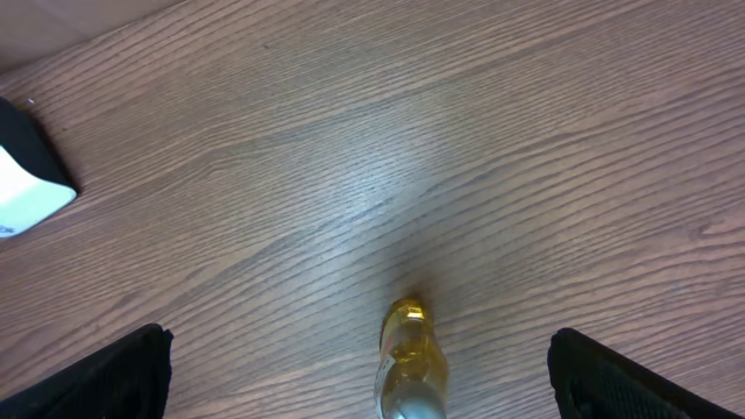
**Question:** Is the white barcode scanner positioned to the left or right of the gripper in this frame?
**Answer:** Left.

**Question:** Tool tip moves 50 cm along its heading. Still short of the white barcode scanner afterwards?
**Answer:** No.

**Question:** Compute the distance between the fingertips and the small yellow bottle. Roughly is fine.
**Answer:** About 12 cm.

